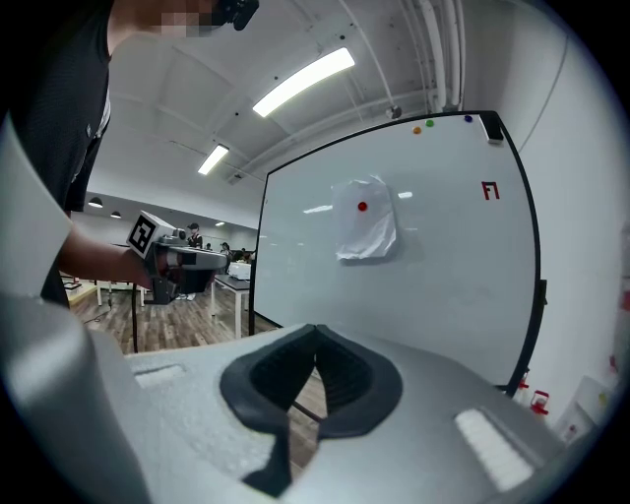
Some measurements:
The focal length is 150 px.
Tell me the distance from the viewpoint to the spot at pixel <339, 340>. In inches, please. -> 3 in
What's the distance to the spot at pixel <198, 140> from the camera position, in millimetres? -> 2391 mm
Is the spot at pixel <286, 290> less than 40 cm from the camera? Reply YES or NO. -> NO
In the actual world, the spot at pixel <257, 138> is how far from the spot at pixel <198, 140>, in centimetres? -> 145 cm
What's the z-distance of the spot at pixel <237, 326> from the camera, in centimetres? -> 173 cm
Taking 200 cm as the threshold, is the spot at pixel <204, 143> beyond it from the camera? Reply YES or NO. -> YES
